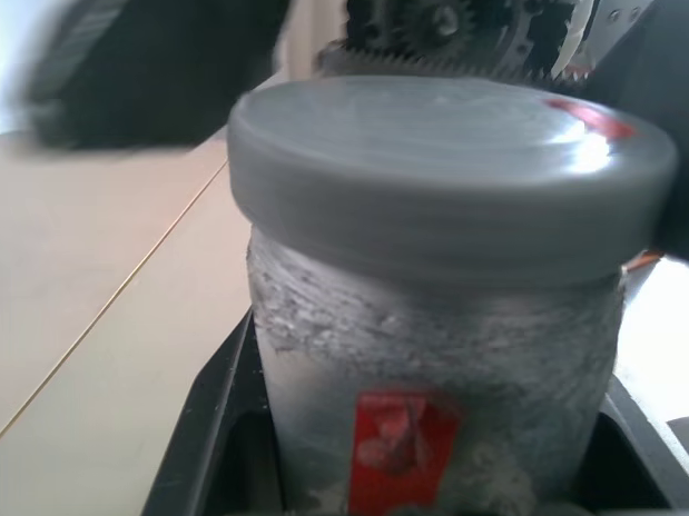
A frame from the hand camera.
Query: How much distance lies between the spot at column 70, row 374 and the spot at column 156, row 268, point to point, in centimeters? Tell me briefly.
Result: ~13.0 centimetres
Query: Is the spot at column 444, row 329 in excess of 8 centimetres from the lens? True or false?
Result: False.
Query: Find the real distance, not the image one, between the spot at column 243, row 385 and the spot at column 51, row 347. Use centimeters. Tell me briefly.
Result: It comes to 32.2 centimetres.
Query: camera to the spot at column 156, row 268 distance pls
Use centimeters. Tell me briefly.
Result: Depth: 40.4 centimetres.
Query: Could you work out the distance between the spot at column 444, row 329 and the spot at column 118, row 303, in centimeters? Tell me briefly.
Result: That's roughly 36.6 centimetres.
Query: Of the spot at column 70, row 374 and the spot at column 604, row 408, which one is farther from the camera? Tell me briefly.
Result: Farther: the spot at column 70, row 374
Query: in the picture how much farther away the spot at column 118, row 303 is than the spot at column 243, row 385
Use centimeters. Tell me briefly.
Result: 29.5 centimetres farther.
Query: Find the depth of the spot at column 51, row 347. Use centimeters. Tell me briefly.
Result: I'd estimate 31.5 centimetres.
